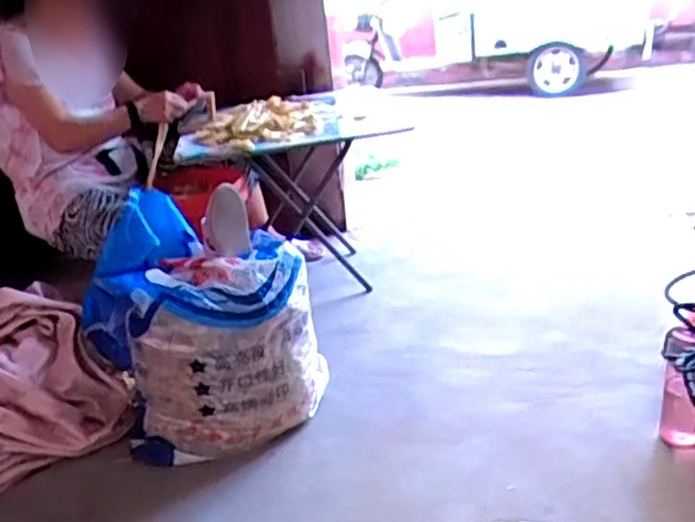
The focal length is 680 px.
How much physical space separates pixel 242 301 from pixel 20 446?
1.790ft

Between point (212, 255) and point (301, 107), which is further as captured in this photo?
point (301, 107)

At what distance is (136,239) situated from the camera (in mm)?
1375

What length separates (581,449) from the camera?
1.266 m

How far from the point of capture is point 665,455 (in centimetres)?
122.6

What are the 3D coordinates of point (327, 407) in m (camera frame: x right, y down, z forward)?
(-0.041, 0.302, 1.395)

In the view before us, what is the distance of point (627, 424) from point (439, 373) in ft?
1.297

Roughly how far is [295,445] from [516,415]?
1.464ft

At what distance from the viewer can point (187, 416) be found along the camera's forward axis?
128.2 cm

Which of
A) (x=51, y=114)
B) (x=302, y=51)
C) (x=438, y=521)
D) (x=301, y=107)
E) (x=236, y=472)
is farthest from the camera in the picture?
(x=302, y=51)

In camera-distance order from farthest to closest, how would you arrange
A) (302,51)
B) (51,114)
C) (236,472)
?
1. (302,51)
2. (51,114)
3. (236,472)

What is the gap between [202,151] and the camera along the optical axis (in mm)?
1630

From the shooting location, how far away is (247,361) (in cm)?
124.6

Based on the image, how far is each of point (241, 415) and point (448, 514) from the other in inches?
16.52

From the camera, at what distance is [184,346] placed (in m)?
1.215

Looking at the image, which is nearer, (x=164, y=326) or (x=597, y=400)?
(x=164, y=326)

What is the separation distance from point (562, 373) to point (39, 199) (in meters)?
1.403

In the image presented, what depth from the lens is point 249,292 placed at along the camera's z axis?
1.223 m

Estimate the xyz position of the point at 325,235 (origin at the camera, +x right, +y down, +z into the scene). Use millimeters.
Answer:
(-66, -77, 2060)

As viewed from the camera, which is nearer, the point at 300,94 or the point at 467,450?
the point at 467,450

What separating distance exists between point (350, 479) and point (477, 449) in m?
0.254

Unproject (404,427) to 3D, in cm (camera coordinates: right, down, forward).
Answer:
(11.4, 33.1, 134.2)

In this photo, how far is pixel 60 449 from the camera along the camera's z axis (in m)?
1.335
